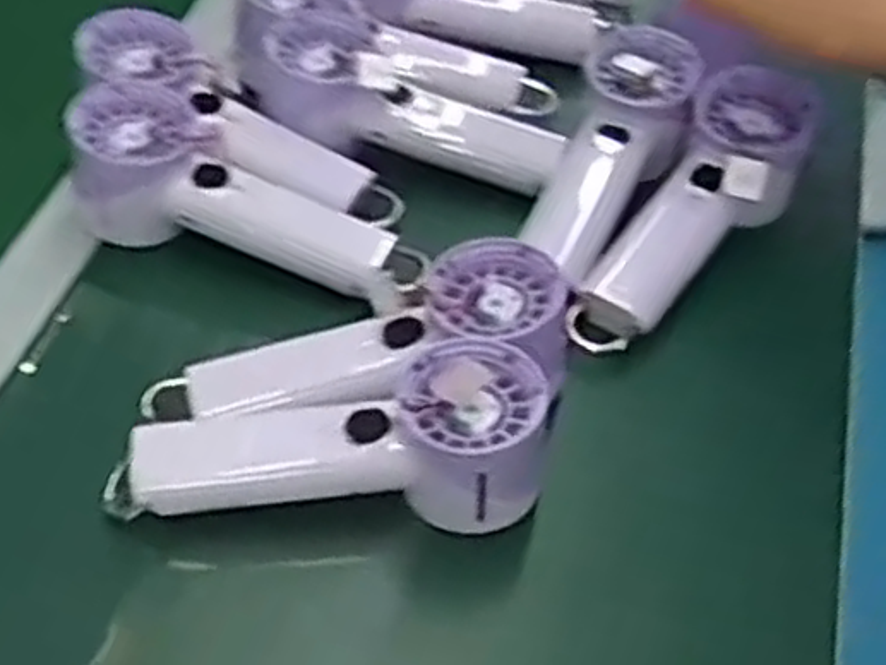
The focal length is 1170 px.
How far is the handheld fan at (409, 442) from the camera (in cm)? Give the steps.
Endpoints: (131, 431), (544, 450)
True size ≈ 18.2 cm
Size in the image = √((544 - 131)² + (450 - 431)²) = 413 px
Depth = focal length · true size / size in the image = 1170 · 18.2 / 413 = 51.6 cm
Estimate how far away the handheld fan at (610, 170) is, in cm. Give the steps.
Endpoints: (668, 32), (568, 284)
True size ≈ 15.3 cm
Size in the image = √((668 - 568)² + (284 - 32)²) = 271 px
Depth = focal length · true size / size in the image = 1170 · 15.3 / 271 = 66.1 cm
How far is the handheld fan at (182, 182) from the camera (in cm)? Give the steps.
Endpoints: (69, 170), (427, 261)
True size ≈ 19.5 cm
Size in the image = √((427 - 69)² + (261 - 170)²) = 369 px
Depth = focal length · true size / size in the image = 1170 · 19.5 / 369 = 61.8 cm
